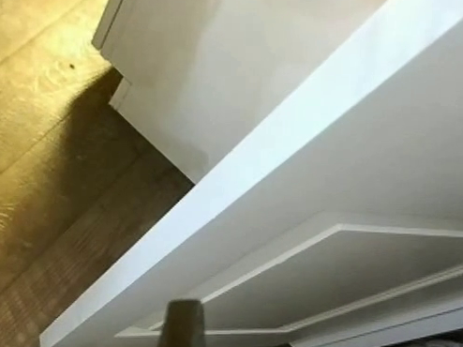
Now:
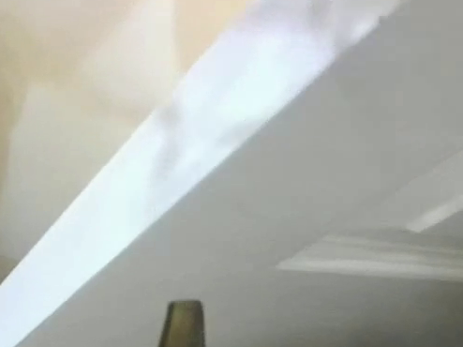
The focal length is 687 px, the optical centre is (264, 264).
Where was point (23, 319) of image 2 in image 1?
[287, 147]
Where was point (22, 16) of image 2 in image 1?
out of view
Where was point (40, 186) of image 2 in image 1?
[227, 76]
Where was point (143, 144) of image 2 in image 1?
out of view
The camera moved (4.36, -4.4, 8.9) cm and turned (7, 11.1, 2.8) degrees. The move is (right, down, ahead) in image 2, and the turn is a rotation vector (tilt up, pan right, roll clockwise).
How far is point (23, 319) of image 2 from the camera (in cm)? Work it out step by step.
Same point in image 1: (287, 147)
Lens distortion: small
Without the rotation = (287, 147) rotated by (-7, -11.1, -2.8) degrees = (150, 234)
Shift in x = 150 - 23 = 127 px
Pixels from centre = 150 - 264 = -114 px
Depth = (focal length · move right - pixels from centre · move ahead) / shift = (687 · 4.36 - (-114) · 8.9) / 127 = (2995.32 - (-1014.6)) / 127 = 4009.92 / 127 = 31.6 cm
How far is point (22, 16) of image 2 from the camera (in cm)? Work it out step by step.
Same point in image 1: out of view, so can't triangulate
Estimated depth ≈ 79.9 cm
